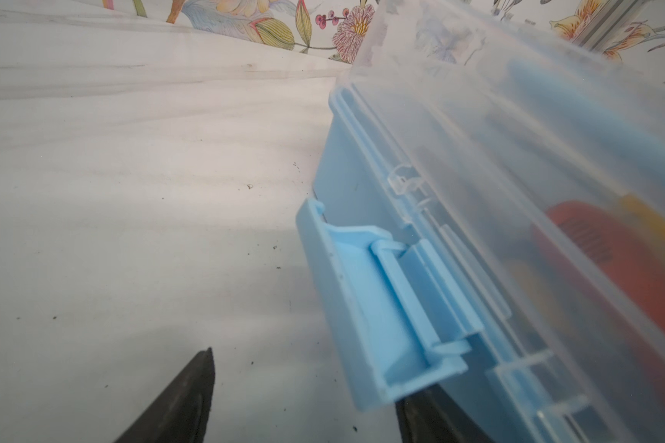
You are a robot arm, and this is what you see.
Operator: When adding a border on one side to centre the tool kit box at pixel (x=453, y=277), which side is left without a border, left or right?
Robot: Left.
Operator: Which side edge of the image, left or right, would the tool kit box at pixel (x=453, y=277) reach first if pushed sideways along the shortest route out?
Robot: Right.
